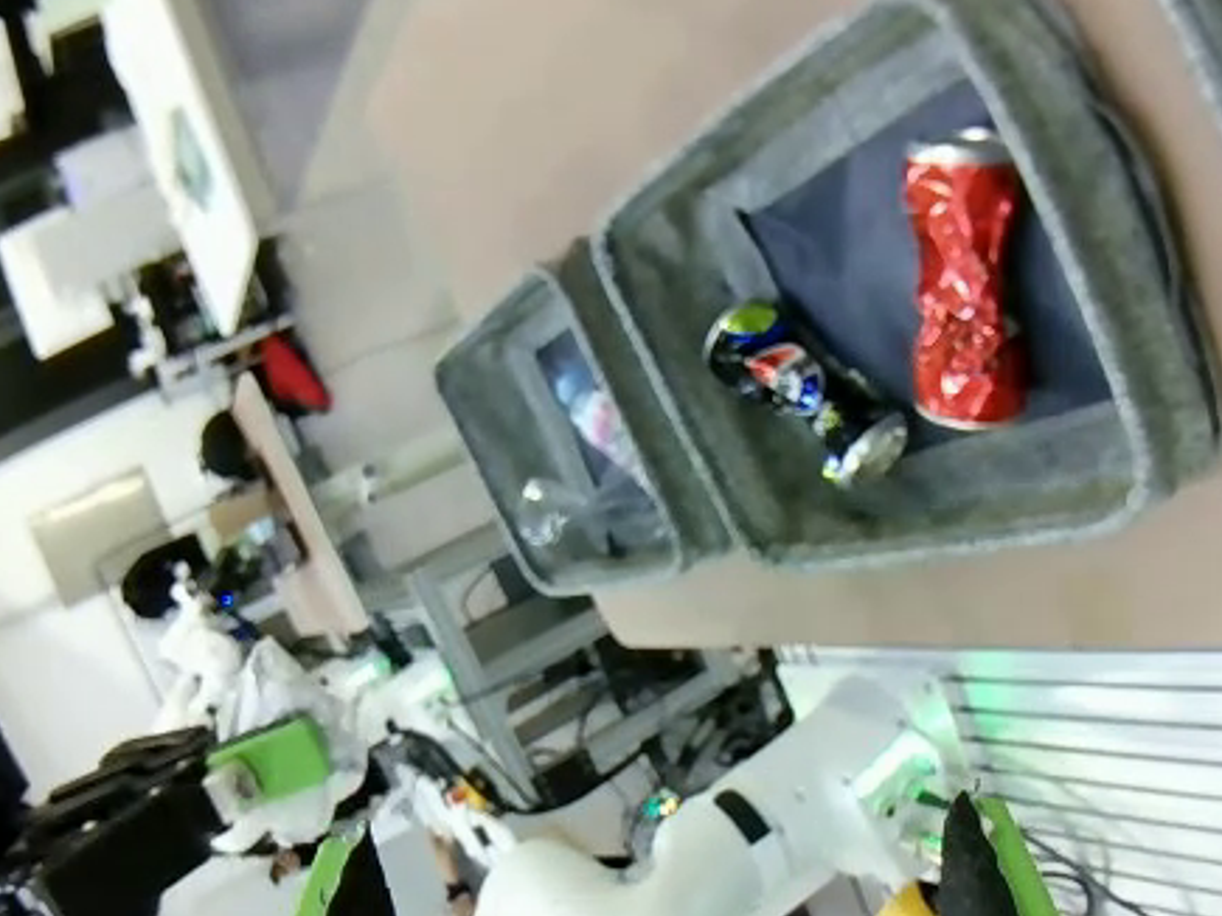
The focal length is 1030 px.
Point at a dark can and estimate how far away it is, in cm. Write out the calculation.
Location: (765, 355)
Opposite edges: (722, 315), (888, 467)
Span in the image = sqrt((888 - 722)^2 + (467 - 315)^2) = 225 px
Real span ≈ 12.0 cm
Distance = focal length * real span / span in the image = 1030 * 12.0 / 225 = 54.9 cm
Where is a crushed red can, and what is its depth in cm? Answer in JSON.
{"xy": [970, 369], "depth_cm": 42.3}
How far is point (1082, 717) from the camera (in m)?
0.712
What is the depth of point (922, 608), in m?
0.599
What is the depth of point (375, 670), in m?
2.352
